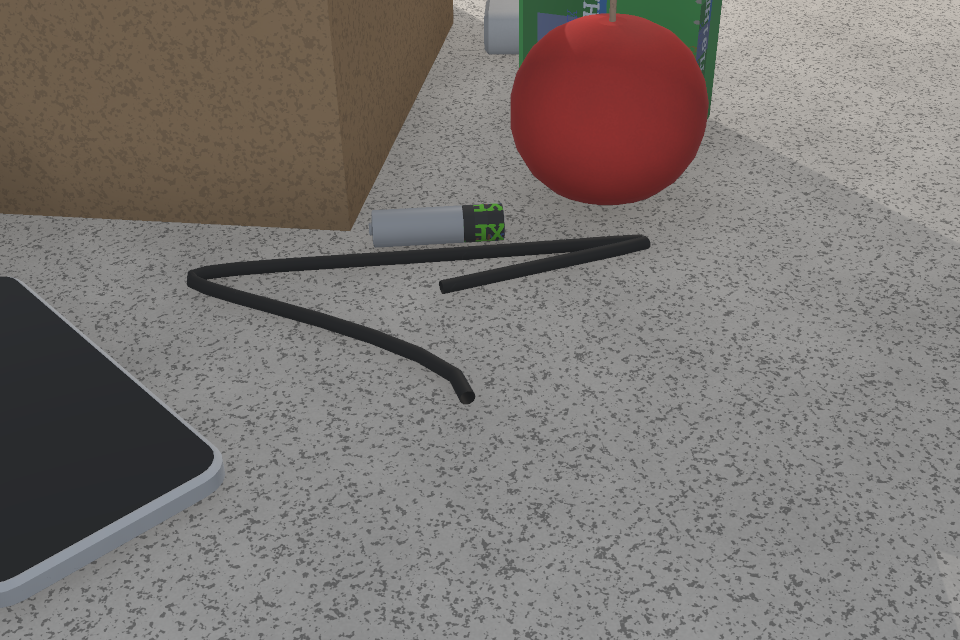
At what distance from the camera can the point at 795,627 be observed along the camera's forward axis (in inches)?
9.64

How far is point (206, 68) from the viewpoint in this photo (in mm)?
380

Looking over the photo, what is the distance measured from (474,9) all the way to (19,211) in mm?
323

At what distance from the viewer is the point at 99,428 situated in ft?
0.978

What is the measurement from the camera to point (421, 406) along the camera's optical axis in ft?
1.040

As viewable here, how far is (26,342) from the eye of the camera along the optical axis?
0.335m

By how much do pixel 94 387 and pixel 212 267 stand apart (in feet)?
0.256

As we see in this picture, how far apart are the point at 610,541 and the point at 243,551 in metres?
0.095

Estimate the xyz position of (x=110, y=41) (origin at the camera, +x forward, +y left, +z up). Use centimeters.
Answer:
(37.9, 13.5, 10.2)

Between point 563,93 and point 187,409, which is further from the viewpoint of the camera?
point 563,93

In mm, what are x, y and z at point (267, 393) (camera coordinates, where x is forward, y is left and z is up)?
(324, 66, -23)

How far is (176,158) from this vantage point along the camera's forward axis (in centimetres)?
40.3

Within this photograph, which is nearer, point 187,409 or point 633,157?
point 187,409

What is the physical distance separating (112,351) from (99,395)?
1.43 inches

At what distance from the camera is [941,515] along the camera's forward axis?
0.274 m

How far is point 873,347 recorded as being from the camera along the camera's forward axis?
0.338 meters

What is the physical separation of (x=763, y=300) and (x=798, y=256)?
1.41 inches

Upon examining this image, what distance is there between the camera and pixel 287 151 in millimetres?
394

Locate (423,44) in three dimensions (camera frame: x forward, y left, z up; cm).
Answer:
(53.5, 2.9, 14.2)

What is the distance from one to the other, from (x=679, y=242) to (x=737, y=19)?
278mm
